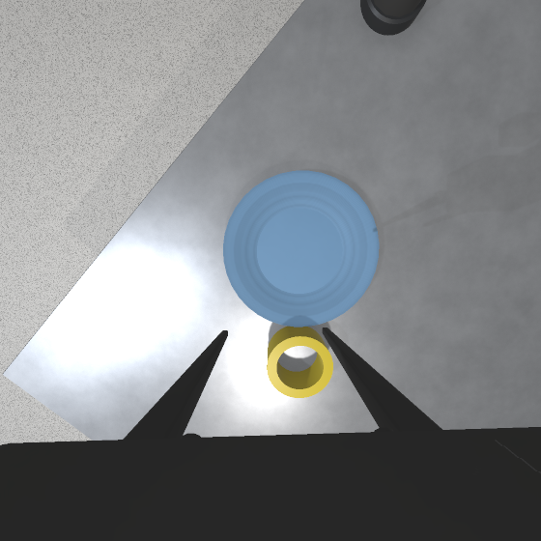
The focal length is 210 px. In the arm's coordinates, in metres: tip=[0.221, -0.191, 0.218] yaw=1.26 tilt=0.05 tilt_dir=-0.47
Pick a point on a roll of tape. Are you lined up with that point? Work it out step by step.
Roll of tape: pixel (306, 377)
Spot straight below the gripper: (272, 275)
Gap right in the image ≈ 0.057 m
Gap up in the image ≈ -0.179 m
Image right, in the arm's axes = (cos(yaw), sin(yaw)) = (cos(1.26), sin(1.26)) = (0.306, 0.952)
Image up, in the arm's axes = (-sin(yaw), cos(yaw)) = (-0.952, 0.306)
Move = gap right · image right + gap up · image up = 0.057 · (0.306, 0.952) + (-0.179) · (-0.952, 0.306) = (0.188, -0.001) m
Goal = tip + move = (0.221, -0.191) + (0.188, -0.001) = (0.409, -0.192) m
Length of the move = √(0.188² + (-0.001)²) = 0.188 m
Lined up (within 0.02 m)? 0.188 ≥ 0.02, so no
